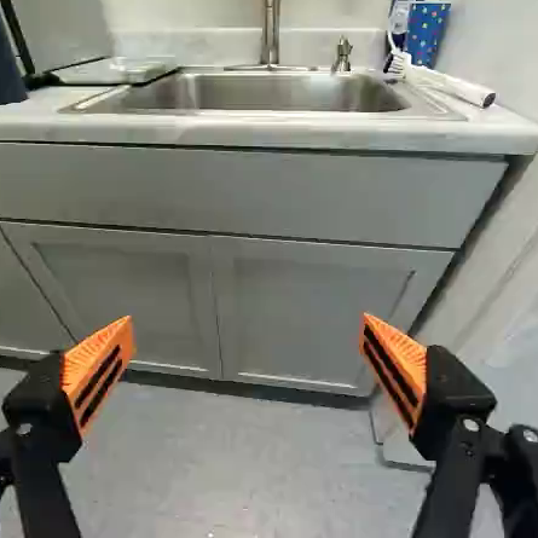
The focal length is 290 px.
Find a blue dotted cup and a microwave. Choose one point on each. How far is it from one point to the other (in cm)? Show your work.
Blue dotted cup: at (428, 18), depth ~ 62.8 cm
Microwave: at (52, 12), depth ~ 62.1 cm
Difference across the image ~ 83.7 cm
Depth difference = 62.8 - 62.1 = 0.7 cm
Straight-line distance = sqrt(difference across the image**2 + depth difference**2) = sqrt(83.7**2 + 0.7**2) = 83.7 cm
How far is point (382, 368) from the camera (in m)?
0.15
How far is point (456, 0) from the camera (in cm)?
62.1
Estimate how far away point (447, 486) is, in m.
0.09
